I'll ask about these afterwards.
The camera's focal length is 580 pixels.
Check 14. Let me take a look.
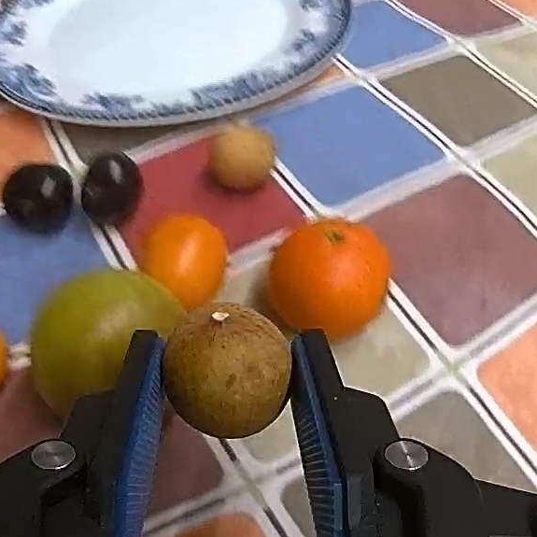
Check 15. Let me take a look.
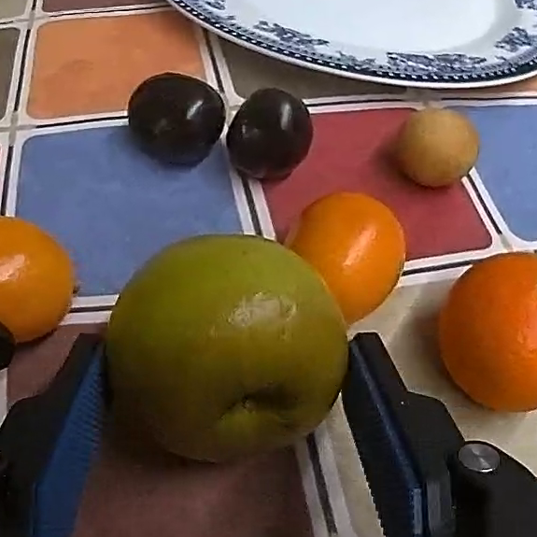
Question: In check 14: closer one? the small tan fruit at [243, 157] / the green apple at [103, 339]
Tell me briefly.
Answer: Pretty sure it's the green apple.

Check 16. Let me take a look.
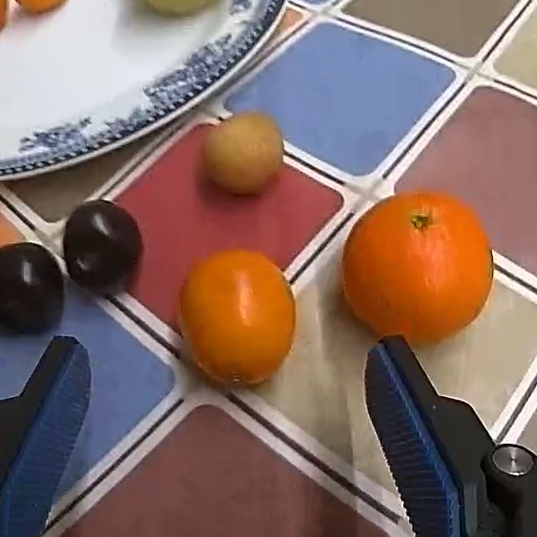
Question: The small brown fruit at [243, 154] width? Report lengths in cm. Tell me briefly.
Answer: My estimate is 2.6 cm.

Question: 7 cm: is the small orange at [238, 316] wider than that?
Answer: no

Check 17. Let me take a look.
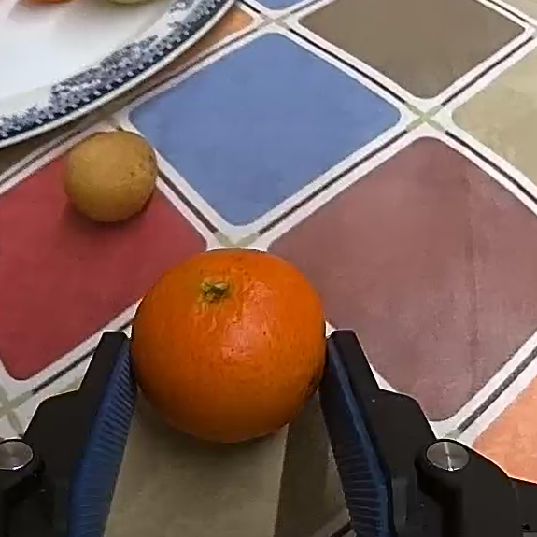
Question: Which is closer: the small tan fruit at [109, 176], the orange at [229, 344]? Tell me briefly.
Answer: The closer one is the orange.

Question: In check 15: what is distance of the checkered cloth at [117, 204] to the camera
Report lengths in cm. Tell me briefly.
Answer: It's roughly 17.2 cm from the lens.

